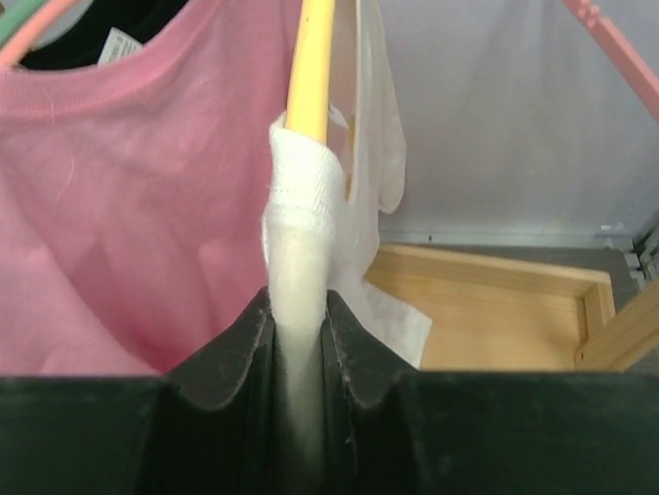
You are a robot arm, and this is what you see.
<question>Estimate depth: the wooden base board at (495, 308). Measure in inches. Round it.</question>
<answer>26</answer>
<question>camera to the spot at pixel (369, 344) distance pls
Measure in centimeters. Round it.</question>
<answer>10</answer>
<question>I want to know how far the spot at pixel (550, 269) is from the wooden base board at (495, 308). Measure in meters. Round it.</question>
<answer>0.09</answer>
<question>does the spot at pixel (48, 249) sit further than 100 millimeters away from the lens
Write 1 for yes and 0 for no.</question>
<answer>1</answer>
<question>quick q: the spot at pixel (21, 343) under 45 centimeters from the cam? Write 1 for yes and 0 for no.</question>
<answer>1</answer>
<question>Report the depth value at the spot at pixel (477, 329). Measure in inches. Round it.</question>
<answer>25</answer>
